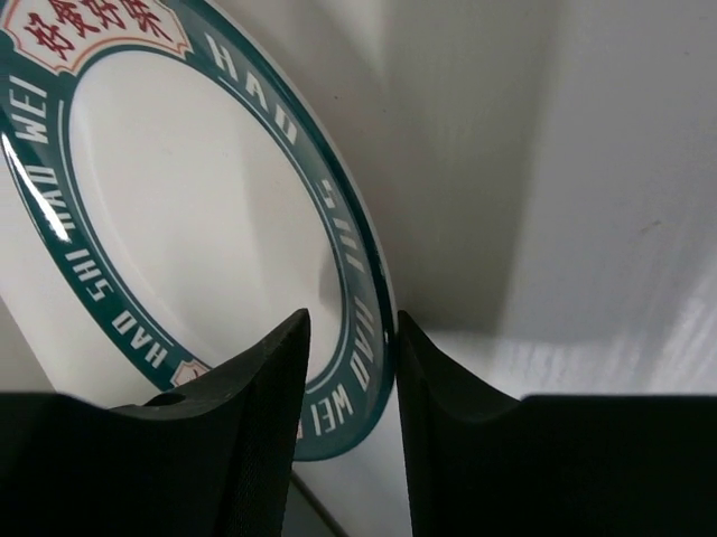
<question>Identify whichever of the surface at 428,321 and the plate at 191,224 lies farther from the camera.</question>
<answer>The plate at 191,224, by depth.</answer>
<question>Estimate depth: the surface at 189,201.</question>
<answer>It's about 6.8 inches away.</answer>
<question>Depth-wise, the surface at 380,145 or the surface at 328,426: which comes first?</question>
<answer>The surface at 380,145.</answer>
